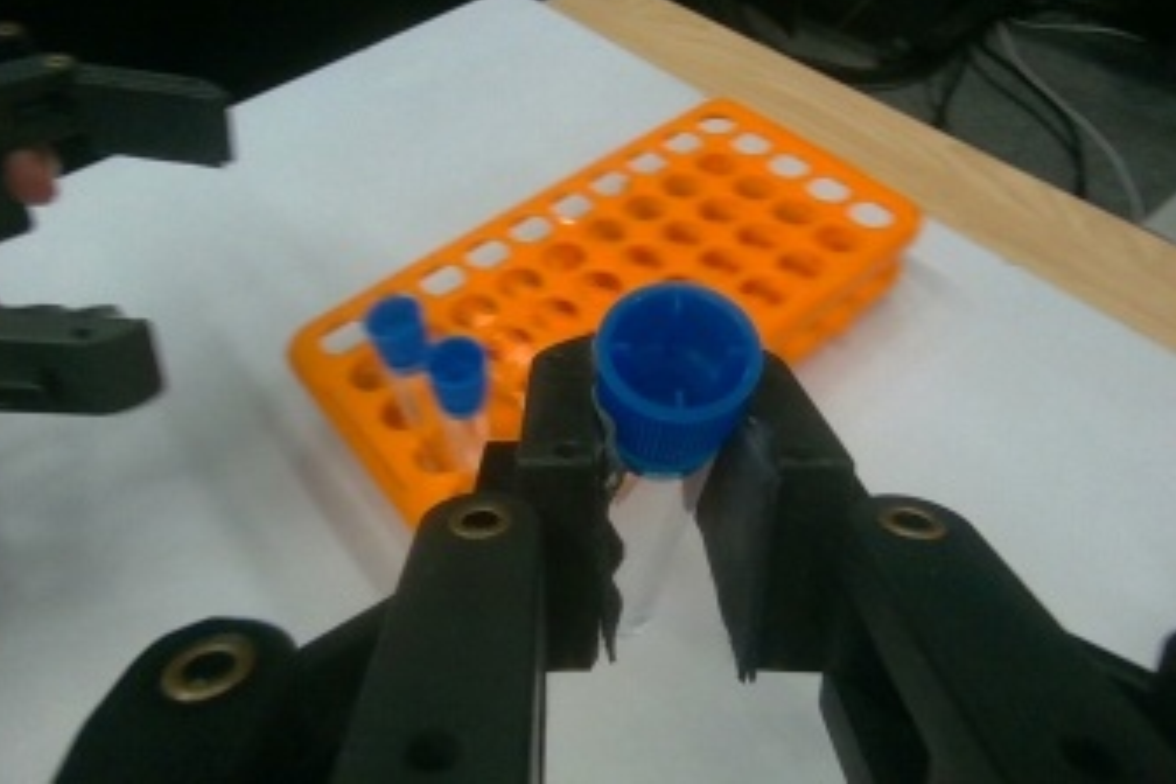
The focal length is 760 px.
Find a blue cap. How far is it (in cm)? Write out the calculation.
Position in the image: (677, 351)
Edge pixels: (679, 285), (679, 474)
Apparent span = 474 - 285 = 189 px
Actual span ≈ 2.1 cm
Depth = focal length · actual span / apparent span = 760 · 2.1 / 189 = 8.4 cm
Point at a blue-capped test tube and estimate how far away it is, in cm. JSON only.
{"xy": [393, 320], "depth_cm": 20.1}
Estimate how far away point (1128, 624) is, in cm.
25.5
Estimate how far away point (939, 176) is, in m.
0.438
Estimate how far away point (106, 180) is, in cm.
44.2
